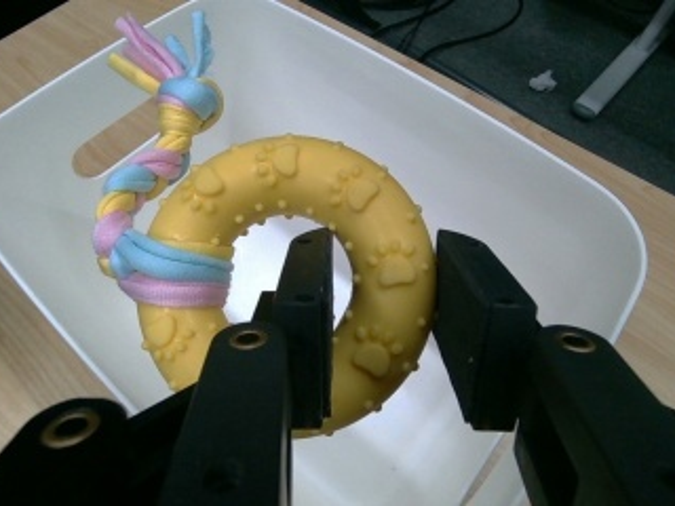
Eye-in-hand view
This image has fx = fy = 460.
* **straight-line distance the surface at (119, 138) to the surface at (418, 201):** 270 millimetres
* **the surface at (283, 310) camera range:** 74 millimetres
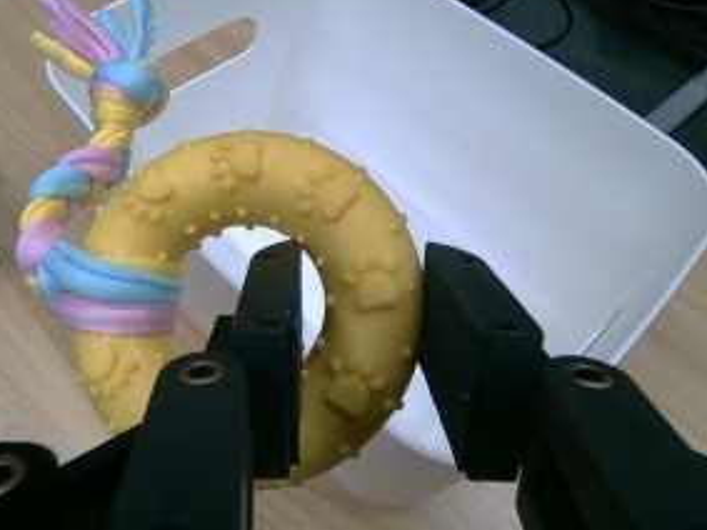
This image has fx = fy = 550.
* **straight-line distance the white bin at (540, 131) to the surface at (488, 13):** 1472 millimetres
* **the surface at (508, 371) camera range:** 75 millimetres
